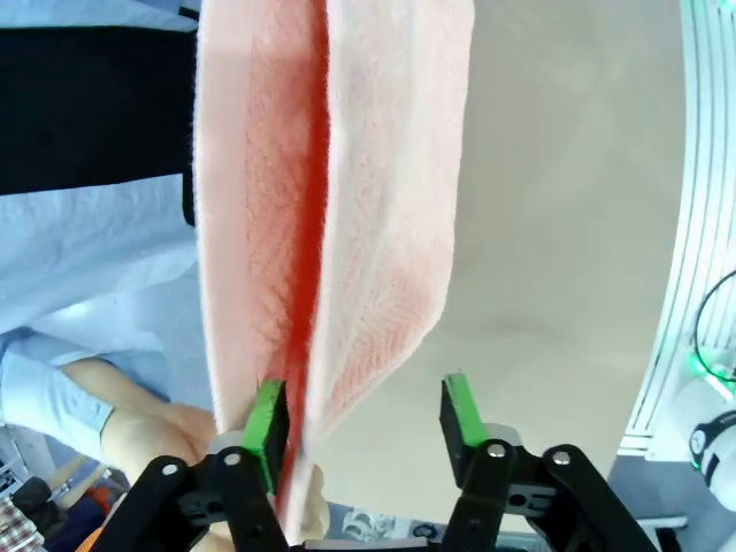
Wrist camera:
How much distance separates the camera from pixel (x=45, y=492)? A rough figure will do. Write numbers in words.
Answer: One hundred seventy-two centimetres
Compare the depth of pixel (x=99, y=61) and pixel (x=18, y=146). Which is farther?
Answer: Pixel (x=99, y=61)
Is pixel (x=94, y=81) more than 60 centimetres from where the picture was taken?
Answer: No
